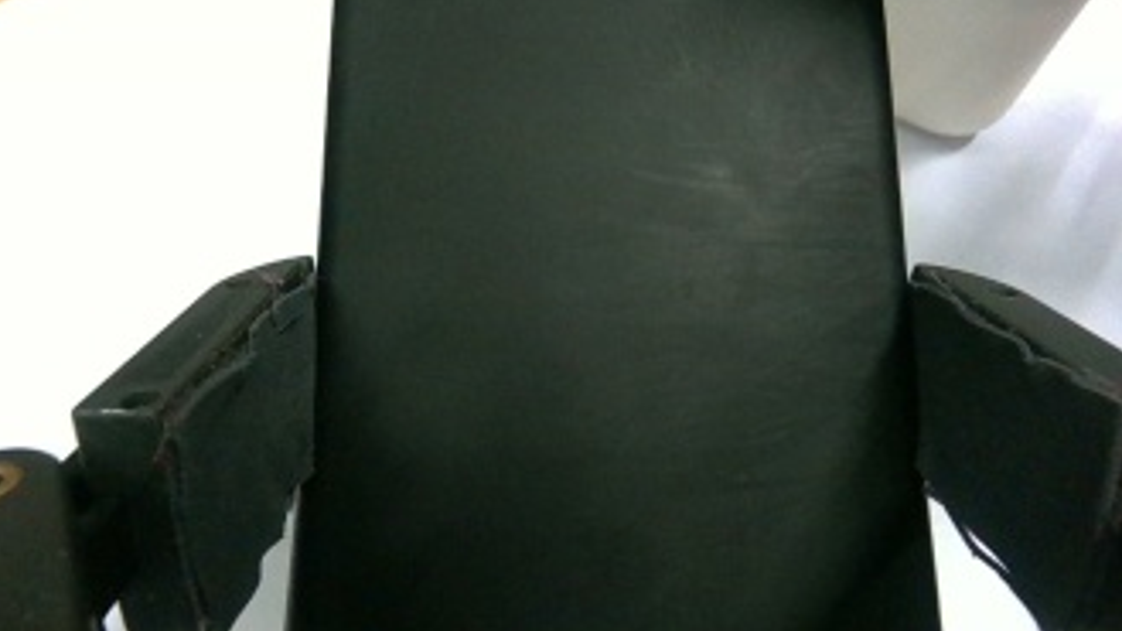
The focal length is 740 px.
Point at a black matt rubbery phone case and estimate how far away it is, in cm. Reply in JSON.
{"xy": [615, 503], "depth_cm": 7.9}
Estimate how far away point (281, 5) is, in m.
0.31
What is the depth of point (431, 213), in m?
0.09
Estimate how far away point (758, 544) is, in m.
0.08
